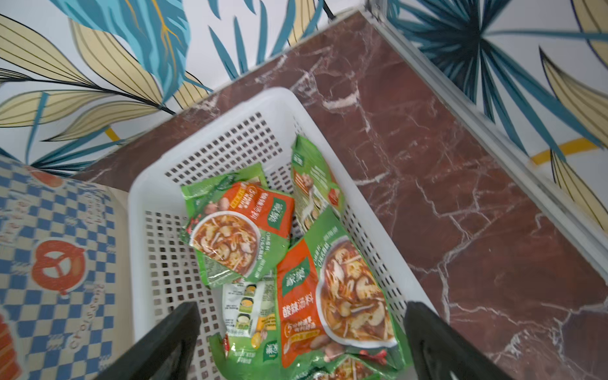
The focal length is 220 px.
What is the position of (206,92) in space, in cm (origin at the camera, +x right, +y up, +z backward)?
(-23.8, 22.1, -53.1)

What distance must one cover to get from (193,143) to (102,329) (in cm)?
22.8

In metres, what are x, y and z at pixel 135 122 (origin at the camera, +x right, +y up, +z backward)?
(-0.409, 0.153, -0.523)

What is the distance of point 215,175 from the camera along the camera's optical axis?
0.351m

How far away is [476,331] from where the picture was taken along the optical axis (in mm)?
239

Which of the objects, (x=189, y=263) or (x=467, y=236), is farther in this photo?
(x=189, y=263)

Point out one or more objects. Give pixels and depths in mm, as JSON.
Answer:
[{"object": "white basket", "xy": [155, 205], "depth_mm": 319}]

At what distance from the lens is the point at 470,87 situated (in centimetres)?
37.1

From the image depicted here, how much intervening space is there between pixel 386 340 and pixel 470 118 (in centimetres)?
32.9

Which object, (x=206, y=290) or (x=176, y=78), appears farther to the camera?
(x=176, y=78)

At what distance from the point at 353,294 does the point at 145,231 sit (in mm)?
273

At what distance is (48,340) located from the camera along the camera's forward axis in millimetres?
195

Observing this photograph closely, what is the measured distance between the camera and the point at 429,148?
1.056ft

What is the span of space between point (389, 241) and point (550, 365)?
0.203m

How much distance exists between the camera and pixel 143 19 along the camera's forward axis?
1.272ft

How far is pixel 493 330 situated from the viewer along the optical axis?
0.236 metres

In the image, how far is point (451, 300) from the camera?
254mm
